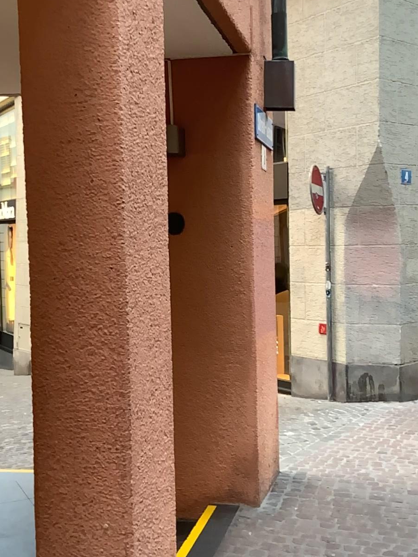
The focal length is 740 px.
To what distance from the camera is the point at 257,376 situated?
456 centimetres

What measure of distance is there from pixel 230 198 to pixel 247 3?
45.2 inches

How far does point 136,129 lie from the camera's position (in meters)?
2.22

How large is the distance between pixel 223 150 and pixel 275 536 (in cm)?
221

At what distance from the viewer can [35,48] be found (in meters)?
2.07

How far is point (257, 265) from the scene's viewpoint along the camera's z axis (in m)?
4.46

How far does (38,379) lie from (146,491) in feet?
1.48

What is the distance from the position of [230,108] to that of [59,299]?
258 cm

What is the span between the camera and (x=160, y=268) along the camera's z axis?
2329 mm

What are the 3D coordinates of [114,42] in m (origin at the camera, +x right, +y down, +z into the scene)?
(-0.27, -0.68, 2.13)

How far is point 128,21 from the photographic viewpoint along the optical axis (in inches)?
86.5

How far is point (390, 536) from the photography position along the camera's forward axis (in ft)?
13.0

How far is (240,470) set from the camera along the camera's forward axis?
4.55m

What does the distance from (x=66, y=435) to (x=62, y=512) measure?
22 cm

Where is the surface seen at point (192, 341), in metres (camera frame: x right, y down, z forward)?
(-0.11, 0.39, 4.60)

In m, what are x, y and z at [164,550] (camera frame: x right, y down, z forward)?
(-0.13, 0.81, 2.24)

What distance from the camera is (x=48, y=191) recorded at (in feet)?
6.83
